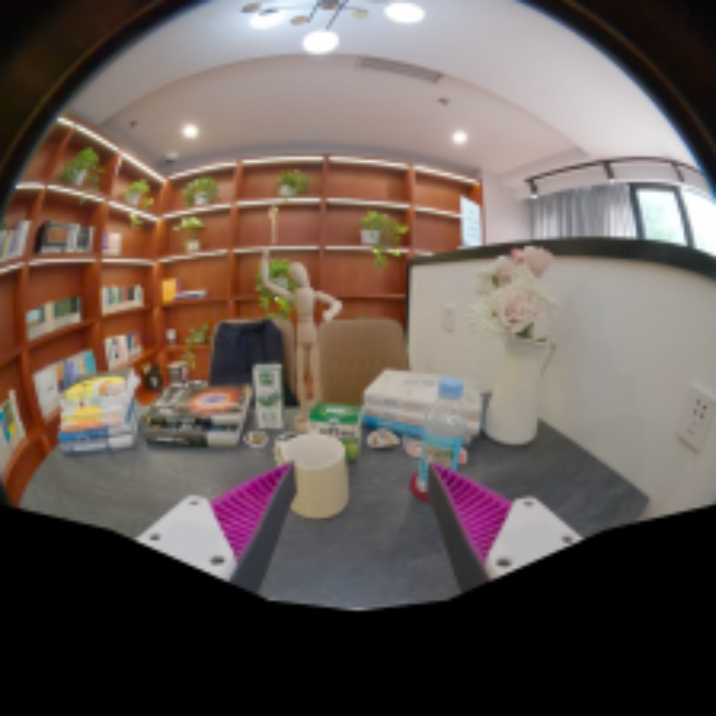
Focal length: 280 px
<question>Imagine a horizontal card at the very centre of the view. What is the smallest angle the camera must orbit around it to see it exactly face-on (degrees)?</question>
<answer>74°.</answer>
